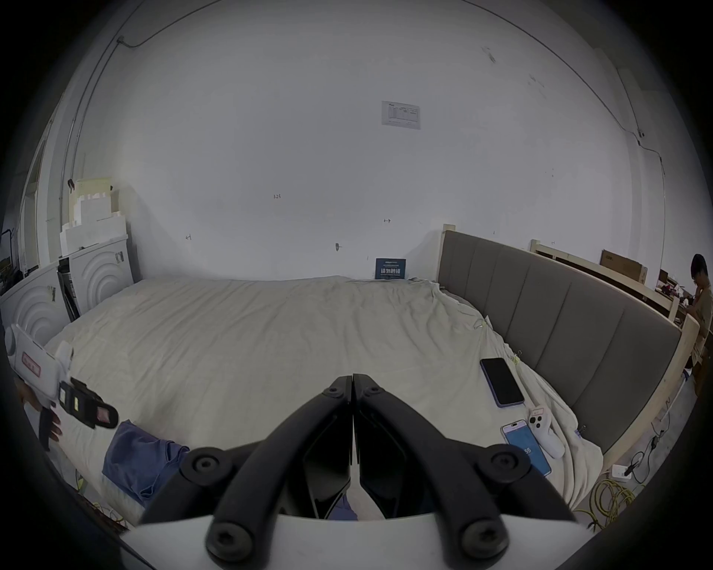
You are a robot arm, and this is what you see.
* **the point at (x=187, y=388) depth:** 0.360m
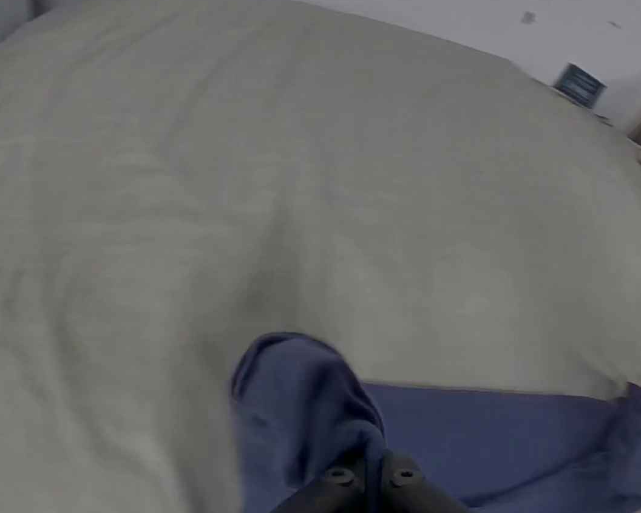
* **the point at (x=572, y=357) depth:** 0.306m
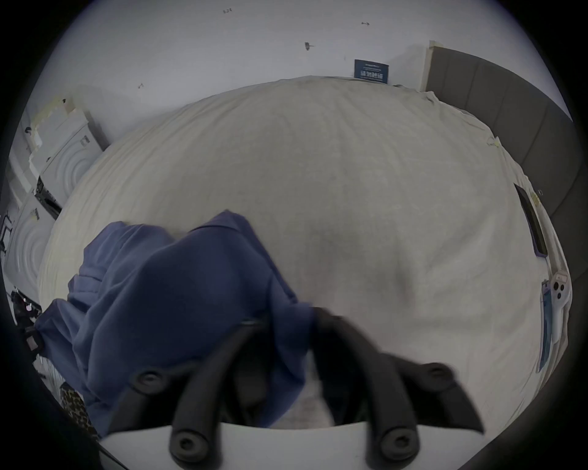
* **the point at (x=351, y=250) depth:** 0.137m
